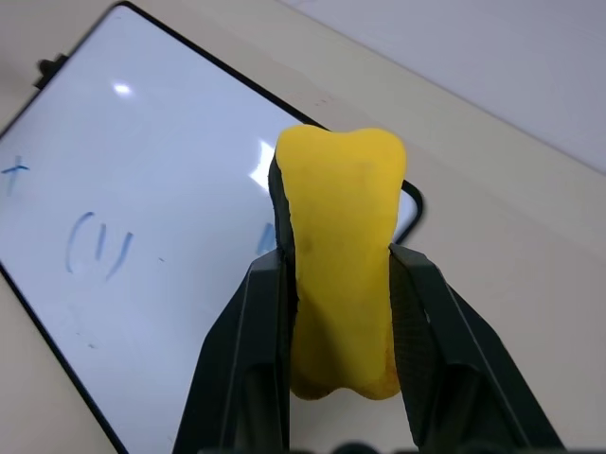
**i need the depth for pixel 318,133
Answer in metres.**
The depth of pixel 318,133 is 0.10 metres.

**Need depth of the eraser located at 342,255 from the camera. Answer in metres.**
The eraser located at 342,255 sits 0.09 metres from the camera.

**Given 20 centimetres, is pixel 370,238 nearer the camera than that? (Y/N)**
Y

